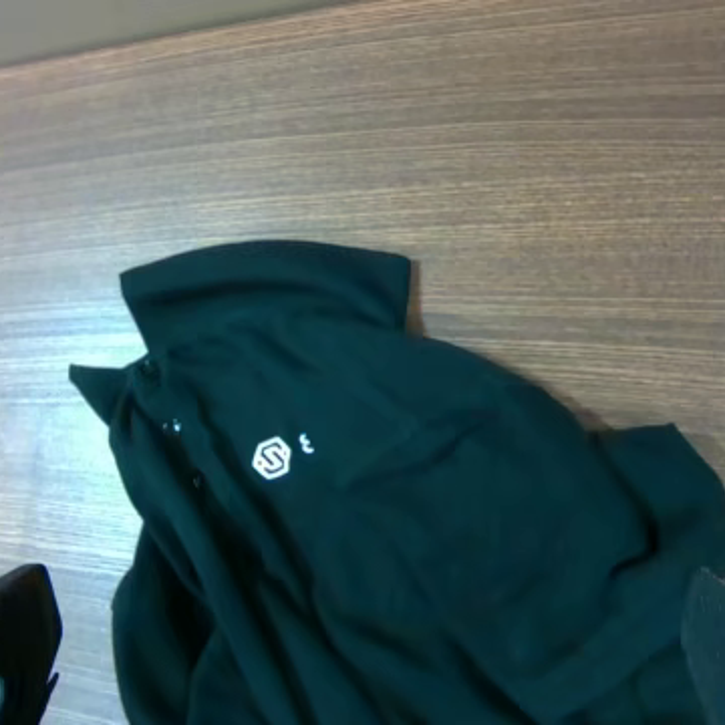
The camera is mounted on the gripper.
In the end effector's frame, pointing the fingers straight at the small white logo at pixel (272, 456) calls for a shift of 6.5 centimeters to the left and 13.4 centimeters down.
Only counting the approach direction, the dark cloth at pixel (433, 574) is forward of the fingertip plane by 18.3 centimeters.
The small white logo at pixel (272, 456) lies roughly 28.7 centimeters from the fingertips.
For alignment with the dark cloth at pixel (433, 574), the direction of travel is right.
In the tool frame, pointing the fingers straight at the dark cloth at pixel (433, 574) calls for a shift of 2.4 centimeters to the right and 16.4 centimeters down.
